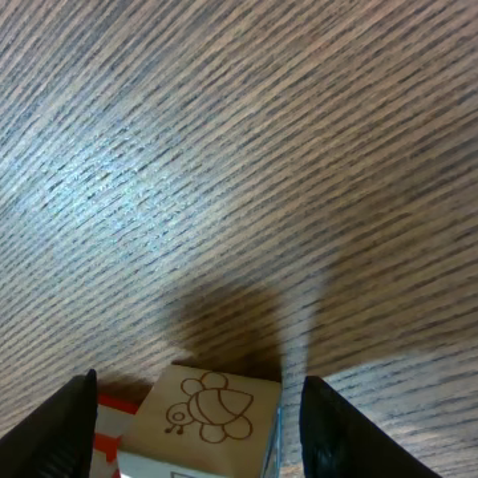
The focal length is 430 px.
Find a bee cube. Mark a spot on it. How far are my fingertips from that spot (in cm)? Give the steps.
Where the fingertips would meet: at (196, 396), depth ≈ 9.5 cm
Bee cube: at (203, 433), depth ≈ 9.3 cm
Forward = object depth - fingertip depth = 9.3 - 9.5 = -0.2 cm
Right of the fingertips ≈ 0.2 cm
Down from the fingertips ≈ 0.8 cm
Distance = sqrt(forward^2 + right^2 + down^2) = sqrt((-0.2)^2 + 0.2^2 + 0.8^2) = 0.8 cm
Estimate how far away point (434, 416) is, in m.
0.096
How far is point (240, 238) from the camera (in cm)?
9.5
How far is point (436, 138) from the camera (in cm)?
7.6
